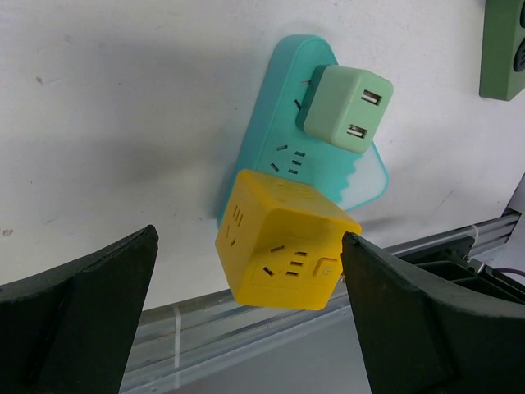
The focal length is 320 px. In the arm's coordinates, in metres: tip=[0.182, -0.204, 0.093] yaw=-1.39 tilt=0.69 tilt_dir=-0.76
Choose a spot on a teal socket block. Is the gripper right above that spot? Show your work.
Teal socket block: at (276, 148)
Where the gripper would land: (181, 173)
Gap right in the picture ≈ 0.052 m
Gap up in the picture ≈ 0.017 m
Picture right, in the arm's axes = (cos(yaw), sin(yaw)) = (cos(-1.39), sin(-1.39)) = (0.180, -0.984)
Picture up, in the arm's axes = (-sin(yaw), cos(yaw)) = (0.984, 0.180)
Move = gap right × picture right + gap up × picture up = 0.052 × (0.180, -0.984) + 0.017 × (0.984, 0.180) = (0.026, -0.048) m
New position = tip + move = (0.182, -0.204) + (0.026, -0.048) = (0.208, -0.252) m
Distance to move = √(0.026² + (-0.048)²) = 0.055 m
Lined up (within 0.02 m)? 0.055 ≥ 0.02, so no
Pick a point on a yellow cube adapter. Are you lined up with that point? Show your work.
Yellow cube adapter: at (281, 231)
Where the gripper would land: (181, 173)
Gap right in the picture ≈ 0.019 m
Gap up in the picture ≈ -0.005 m
Picture right, in the arm's axes = (cos(yaw), sin(yaw)) = (cos(-1.39), sin(-1.39)) = (0.180, -0.984)
Picture up, in the arm's axes = (-sin(yaw), cos(yaw)) = (0.984, 0.180)
Move = gap right × picture right + gap up × picture up = 0.019 × (0.180, -0.984) + (-0.005) × (0.984, 0.180) = (-0.002, -0.020) m
New position = tip + move = (0.182, -0.204) + (-0.002, -0.020) = (0.180, -0.224) m
Distance to move = √((-0.002)² + (-0.020)²) = 0.02010 m
Lined up (within 0.02 m)? 0.02010 ≥ 0.02, so no
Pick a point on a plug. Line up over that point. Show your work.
Plug: at (347, 100)
Where the gripper would land: (181, 173)
Gap right in the picture ≈ 0.064 m
Gap up in the picture ≈ 0.053 m
Picture right, in the arm's axes = (cos(yaw), sin(yaw)) = (cos(-1.39), sin(-1.39)) = (0.180, -0.984)
Picture up, in the arm's axes = (-sin(yaw), cos(yaw)) = (0.984, 0.180)
Move = gap right × picture right + gap up × picture up = 0.064 × (0.180, -0.984) + 0.053 × (0.984, 0.180) = (0.064, -0.053) m
New position = tip + move = (0.182, -0.204) + (0.064, -0.053) = (0.246, -0.257) m
Distance to move = √(0.064² + (-0.053)²) = 0.083 m
Already lined up (within 0.02 m)? 0.083 ≥ 0.02, so no
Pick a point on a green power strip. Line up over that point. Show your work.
Green power strip: at (502, 81)
Where the gripper would land: (181, 173)
Gap right in the picture ≈ 0.341 m
Gap up in the picture ≈ 0.036 m
Picture right, in the arm's axes = (cos(yaw), sin(yaw)) = (cos(-1.39), sin(-1.39)) = (0.180, -0.984)
Picture up, in the arm's axes = (-sin(yaw), cos(yaw)) = (0.984, 0.180)
Move = gap right × picture right + gap up × picture up = 0.341 × (0.180, -0.984) + 0.036 × (0.984, 0.180) = (0.097, -0.329) m
New position = tip + move = (0.182, -0.204) + (0.097, -0.329) = (0.279, -0.533) m
Distance to move = √(0.097² + (-0.329)²) = 0.343 m
Already lined up (within 0.02 m)? 0.343 ≥ 0.02, so no
